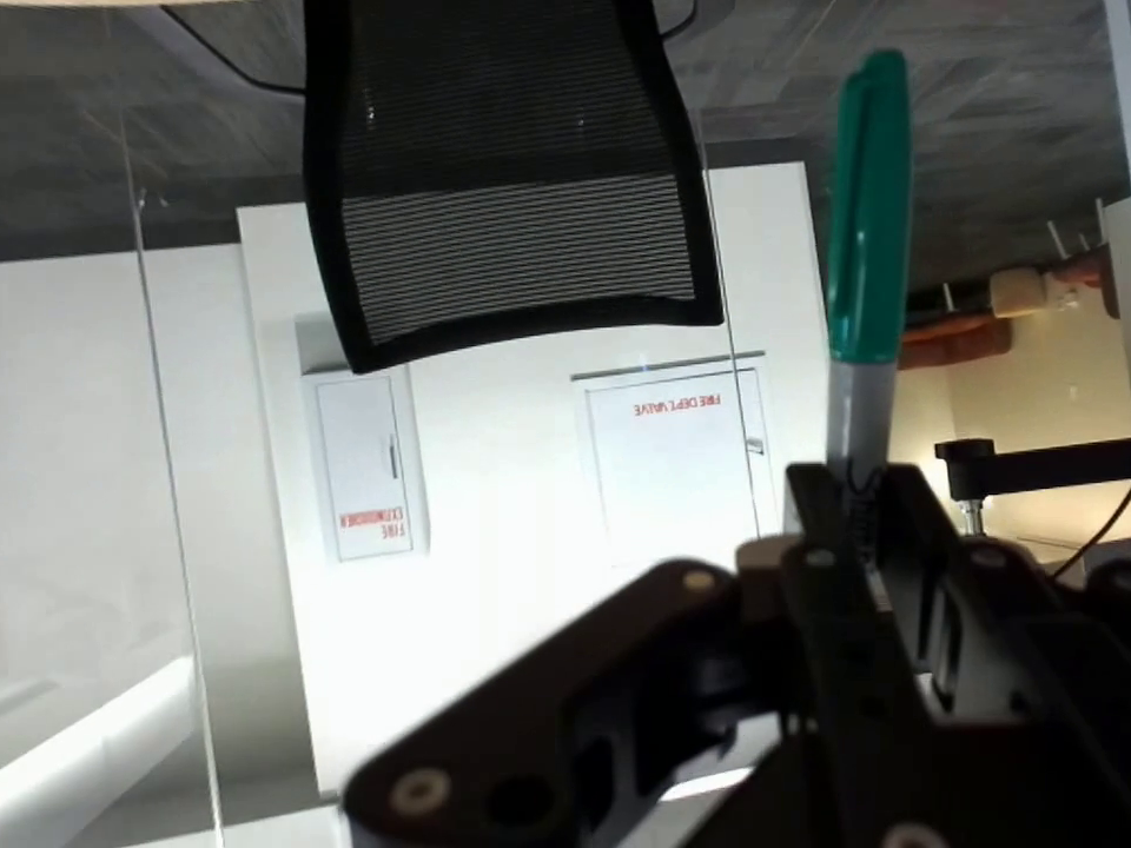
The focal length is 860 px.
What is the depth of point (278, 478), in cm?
338.8
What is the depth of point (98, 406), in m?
3.470
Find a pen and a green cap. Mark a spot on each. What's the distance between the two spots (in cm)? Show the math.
Pen: at (867, 439), depth ≈ 15.1 cm
Green cap: at (883, 201), depth ≈ 13.9 cm
Offset in the image plane ≈ 3.9 cm
Depth offset = 15.1 - 13.9 = 1.2 cm
Total distance = sqrt(offset in the image plane^2 + depth offset^2) = sqrt(3.9^2 + 1.2^2) = 4.1 cm
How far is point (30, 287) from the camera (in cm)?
346.1
